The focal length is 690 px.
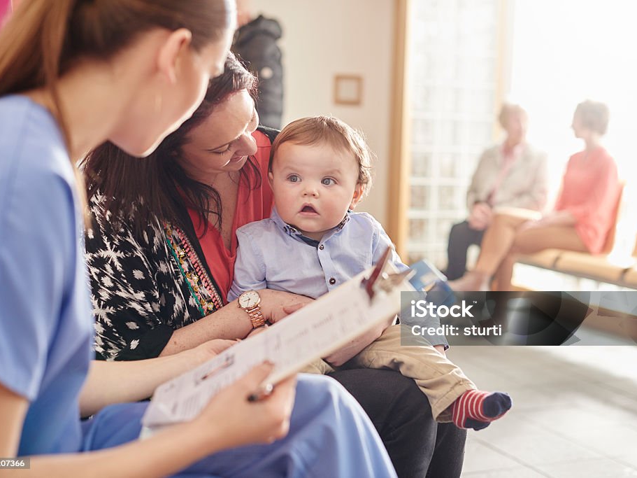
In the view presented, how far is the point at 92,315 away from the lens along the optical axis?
4.52 feet

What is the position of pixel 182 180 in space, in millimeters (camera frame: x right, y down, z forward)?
(-292, -127, 1493)

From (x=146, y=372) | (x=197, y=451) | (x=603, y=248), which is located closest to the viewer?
(x=197, y=451)

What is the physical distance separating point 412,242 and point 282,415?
5255 mm

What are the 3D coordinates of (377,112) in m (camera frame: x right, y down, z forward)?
(0.52, -1.11, 6.03)

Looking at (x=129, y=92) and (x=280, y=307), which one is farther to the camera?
(x=280, y=307)

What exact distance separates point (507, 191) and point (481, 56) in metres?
1.68

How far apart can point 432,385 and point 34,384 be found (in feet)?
2.87

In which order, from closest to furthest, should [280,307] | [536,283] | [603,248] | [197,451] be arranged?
1. [197,451]
2. [280,307]
3. [603,248]
4. [536,283]

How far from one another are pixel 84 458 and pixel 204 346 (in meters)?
0.49

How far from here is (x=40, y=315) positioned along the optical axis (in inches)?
27.3

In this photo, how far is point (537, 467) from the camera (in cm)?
233

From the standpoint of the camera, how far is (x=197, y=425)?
0.82 m

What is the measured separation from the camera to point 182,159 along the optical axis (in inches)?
57.8

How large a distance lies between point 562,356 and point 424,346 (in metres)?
2.65

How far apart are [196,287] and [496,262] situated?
142 inches

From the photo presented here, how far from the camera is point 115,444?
38.7 inches

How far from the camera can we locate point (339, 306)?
0.84 m

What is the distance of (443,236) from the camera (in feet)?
20.1

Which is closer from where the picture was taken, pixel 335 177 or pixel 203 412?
pixel 203 412

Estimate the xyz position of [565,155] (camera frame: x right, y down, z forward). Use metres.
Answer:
(1.98, -0.67, 5.49)

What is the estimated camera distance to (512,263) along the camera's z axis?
4.77 metres

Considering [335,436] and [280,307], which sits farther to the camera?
[280,307]
